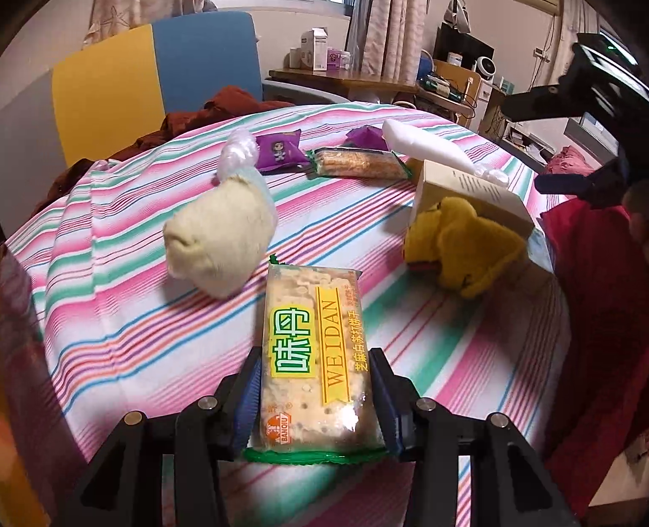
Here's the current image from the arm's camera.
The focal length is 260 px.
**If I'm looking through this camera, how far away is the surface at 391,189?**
The depth is 25.3 cm.

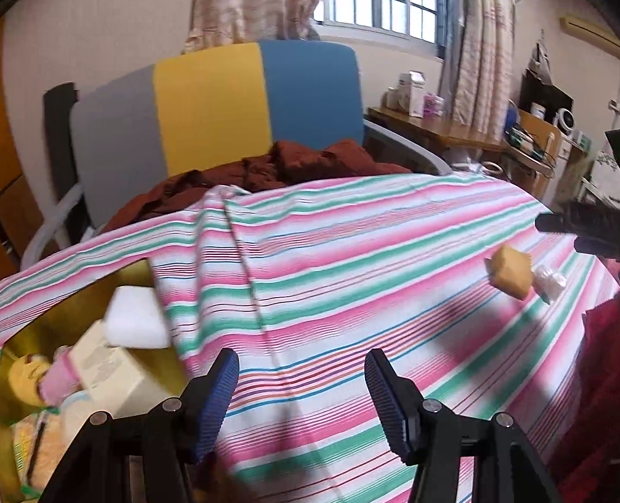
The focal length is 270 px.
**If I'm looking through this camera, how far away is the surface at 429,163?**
The depth is 68.5 cm.

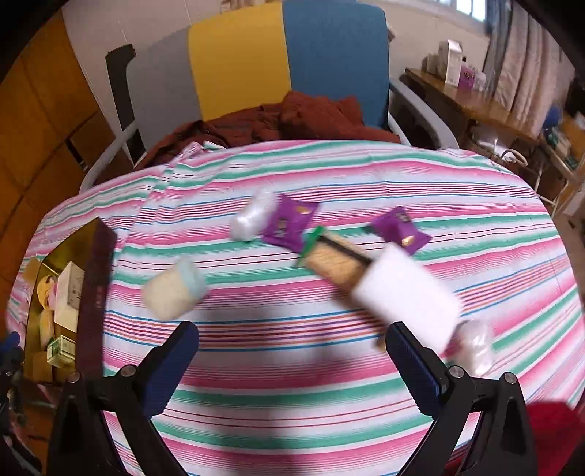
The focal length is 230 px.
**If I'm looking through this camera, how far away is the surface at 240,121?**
The depth is 65.8 cm.

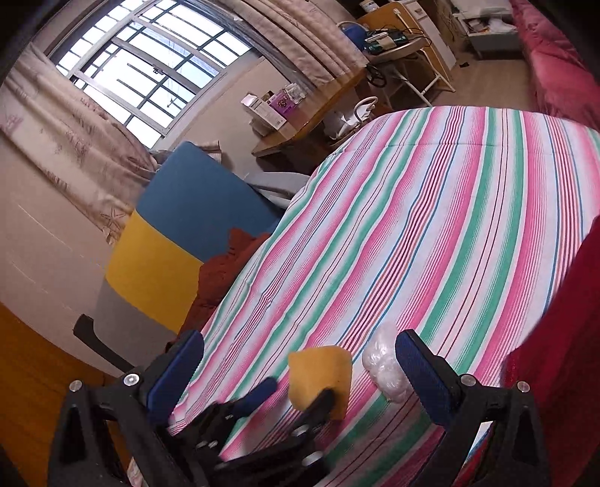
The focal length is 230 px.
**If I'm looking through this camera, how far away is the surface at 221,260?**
The depth is 57.7 cm.

